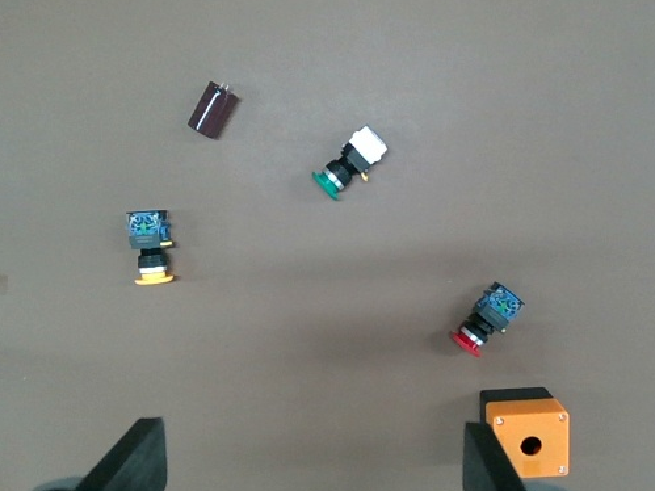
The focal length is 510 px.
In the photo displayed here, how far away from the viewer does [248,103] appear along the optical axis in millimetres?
543

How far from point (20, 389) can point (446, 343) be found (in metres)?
0.499

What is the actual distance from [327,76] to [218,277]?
0.248 meters

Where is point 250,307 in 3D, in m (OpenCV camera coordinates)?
(-0.086, 0.070, 0.575)

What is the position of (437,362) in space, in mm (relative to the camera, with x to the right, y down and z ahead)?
(125, 133, 570)

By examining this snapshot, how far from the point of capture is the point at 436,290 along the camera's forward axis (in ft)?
1.833

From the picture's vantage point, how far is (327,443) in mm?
592

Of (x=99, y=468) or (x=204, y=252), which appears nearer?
(x=99, y=468)

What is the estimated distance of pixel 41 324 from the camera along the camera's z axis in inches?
23.38

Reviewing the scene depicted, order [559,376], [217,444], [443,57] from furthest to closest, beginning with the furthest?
1. [217,444]
2. [559,376]
3. [443,57]

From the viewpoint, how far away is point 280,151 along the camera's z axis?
0.548 meters

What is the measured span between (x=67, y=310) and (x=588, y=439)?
0.618 m

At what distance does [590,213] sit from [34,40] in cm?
62.1

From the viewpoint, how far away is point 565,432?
0.509 metres

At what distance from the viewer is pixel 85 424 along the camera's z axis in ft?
1.996

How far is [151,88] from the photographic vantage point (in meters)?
0.548

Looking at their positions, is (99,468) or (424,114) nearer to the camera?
(99,468)

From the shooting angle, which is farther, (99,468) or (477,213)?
(477,213)

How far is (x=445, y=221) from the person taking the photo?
0.547 metres

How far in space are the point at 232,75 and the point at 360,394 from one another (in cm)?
37.8

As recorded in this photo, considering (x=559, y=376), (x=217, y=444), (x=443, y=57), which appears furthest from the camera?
(x=217, y=444)

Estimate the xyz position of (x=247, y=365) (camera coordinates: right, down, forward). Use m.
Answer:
(-0.091, 0.138, 0.585)

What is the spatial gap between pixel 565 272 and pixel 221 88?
416 millimetres
